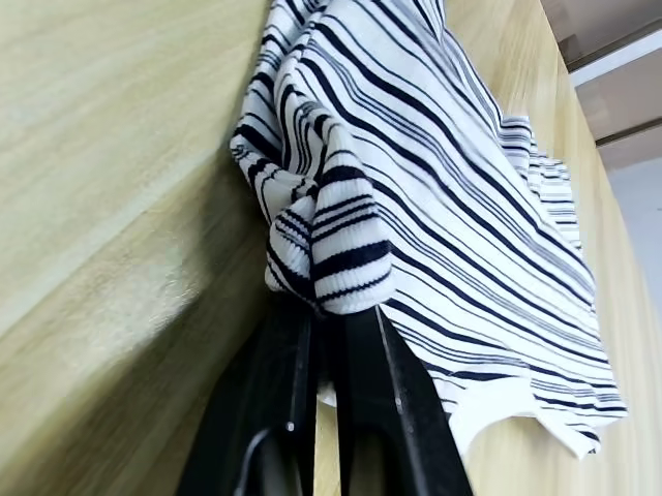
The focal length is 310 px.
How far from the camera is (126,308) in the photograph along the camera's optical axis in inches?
2.74

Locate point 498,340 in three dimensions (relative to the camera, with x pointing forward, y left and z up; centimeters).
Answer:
(15.9, -8.4, -3.7)

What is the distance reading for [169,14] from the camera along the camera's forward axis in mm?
88

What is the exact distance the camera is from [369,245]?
70 mm

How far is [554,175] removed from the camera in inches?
10.19

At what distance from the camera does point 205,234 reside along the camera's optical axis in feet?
0.270

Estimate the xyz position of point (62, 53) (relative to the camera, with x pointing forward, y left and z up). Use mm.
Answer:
(68, 59, 47)

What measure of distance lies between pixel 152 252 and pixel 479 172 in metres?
0.171

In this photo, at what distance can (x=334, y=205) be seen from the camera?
0.250 feet

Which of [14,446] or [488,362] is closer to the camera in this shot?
[14,446]

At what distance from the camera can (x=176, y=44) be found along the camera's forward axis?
0.087 metres

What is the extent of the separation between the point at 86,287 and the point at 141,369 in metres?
0.021

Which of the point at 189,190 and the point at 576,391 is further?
the point at 576,391

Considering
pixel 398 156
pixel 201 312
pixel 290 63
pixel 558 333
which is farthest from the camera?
pixel 558 333

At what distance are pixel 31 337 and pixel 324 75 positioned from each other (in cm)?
11.3

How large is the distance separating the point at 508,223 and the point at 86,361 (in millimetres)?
208

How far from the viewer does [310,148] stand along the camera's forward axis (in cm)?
9.2

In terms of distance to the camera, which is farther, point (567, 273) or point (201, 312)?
point (567, 273)

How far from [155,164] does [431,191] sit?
0.112 metres

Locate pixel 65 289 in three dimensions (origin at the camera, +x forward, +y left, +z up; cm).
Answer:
(6.2, 5.2, -0.5)

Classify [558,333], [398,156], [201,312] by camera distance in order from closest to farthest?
[201,312] → [398,156] → [558,333]

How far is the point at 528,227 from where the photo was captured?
202 mm

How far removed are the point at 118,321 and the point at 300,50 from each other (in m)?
0.102
